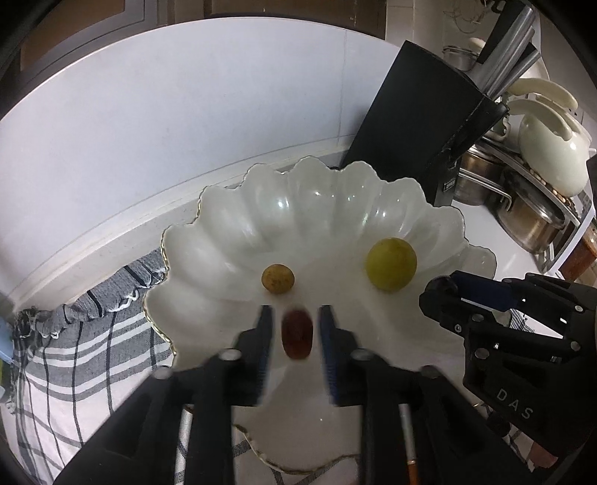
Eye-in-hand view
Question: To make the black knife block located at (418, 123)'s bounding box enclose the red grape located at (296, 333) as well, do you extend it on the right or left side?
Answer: left

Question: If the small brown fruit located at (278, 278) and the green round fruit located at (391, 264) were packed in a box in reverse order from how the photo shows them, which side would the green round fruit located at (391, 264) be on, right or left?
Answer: left

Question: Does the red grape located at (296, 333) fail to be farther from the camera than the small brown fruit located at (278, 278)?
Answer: yes

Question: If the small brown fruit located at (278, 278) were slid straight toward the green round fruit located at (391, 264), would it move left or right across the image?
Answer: right

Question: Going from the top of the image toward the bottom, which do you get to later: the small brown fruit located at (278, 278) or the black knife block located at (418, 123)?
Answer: the small brown fruit

